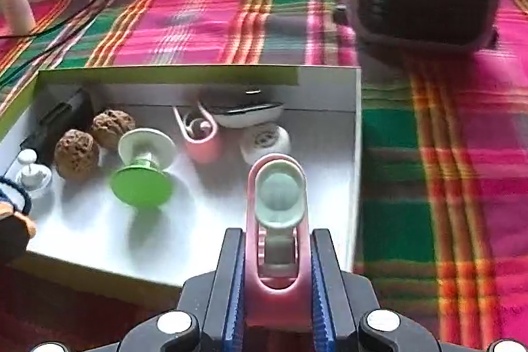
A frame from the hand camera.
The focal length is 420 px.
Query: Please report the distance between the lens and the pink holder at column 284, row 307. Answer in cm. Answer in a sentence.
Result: The picture puts the pink holder at column 284, row 307 at a depth of 10.2 cm.
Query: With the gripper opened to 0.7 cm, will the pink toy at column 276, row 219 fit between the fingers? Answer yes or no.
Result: no
